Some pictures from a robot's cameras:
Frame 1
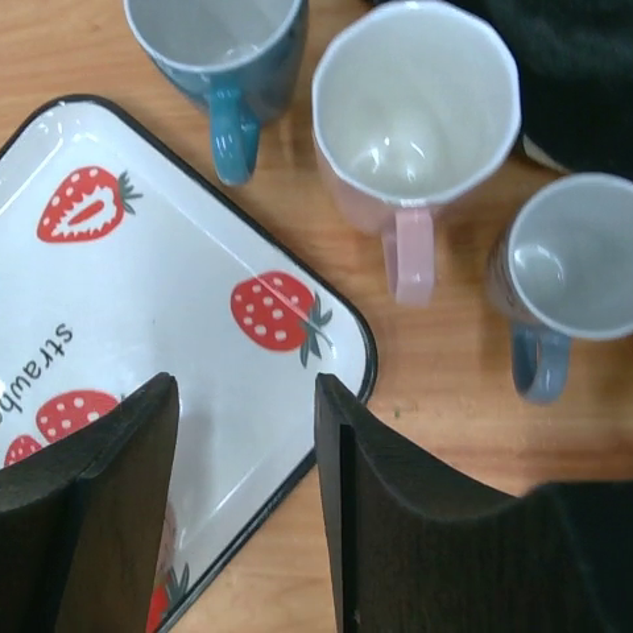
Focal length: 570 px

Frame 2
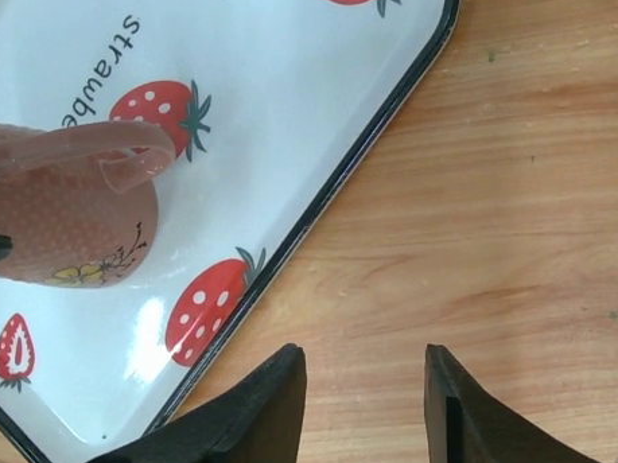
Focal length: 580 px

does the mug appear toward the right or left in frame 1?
right
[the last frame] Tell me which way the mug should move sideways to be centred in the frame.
right
